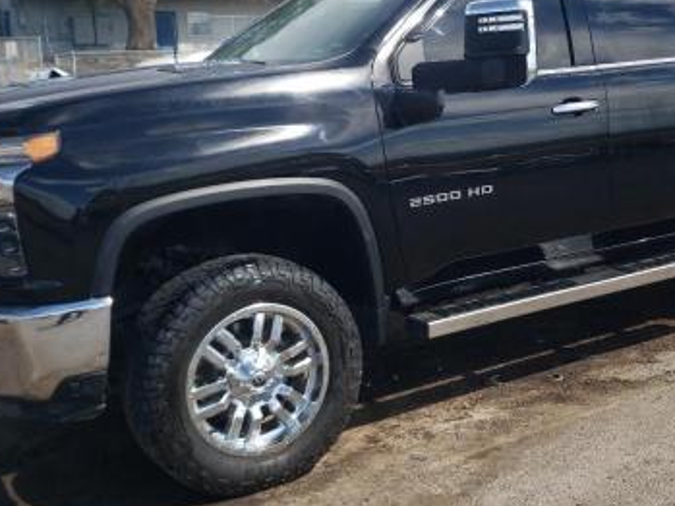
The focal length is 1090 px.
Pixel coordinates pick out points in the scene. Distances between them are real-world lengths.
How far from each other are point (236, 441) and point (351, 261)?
0.84 meters

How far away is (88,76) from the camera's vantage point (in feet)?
14.9

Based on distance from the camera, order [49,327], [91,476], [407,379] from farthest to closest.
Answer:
[407,379]
[91,476]
[49,327]

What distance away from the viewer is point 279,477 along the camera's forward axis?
13.5 feet

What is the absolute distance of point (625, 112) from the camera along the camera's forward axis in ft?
16.1

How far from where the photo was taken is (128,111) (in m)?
3.80

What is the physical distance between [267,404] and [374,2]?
5.94 feet

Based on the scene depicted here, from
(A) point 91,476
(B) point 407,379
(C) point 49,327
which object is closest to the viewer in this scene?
(C) point 49,327

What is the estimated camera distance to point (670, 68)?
515 cm

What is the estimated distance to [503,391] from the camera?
506 centimetres

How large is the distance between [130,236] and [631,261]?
98.4 inches

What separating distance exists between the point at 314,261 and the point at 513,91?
1.12 m

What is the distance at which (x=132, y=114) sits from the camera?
3.80 metres

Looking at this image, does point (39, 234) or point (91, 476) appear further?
point (91, 476)

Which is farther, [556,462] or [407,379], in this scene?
[407,379]

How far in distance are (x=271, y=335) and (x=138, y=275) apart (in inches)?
22.9

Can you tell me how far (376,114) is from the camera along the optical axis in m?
4.23

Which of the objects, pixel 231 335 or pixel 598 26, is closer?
pixel 231 335

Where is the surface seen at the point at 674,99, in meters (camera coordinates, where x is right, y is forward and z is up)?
(1.62, 5.11, 0.74)

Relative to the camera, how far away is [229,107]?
3.94m

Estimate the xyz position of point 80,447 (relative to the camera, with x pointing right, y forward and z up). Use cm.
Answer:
(-110, 481, -83)

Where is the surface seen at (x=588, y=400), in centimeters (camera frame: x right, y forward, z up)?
(113, 482, -67)

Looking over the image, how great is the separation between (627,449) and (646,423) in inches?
11.8
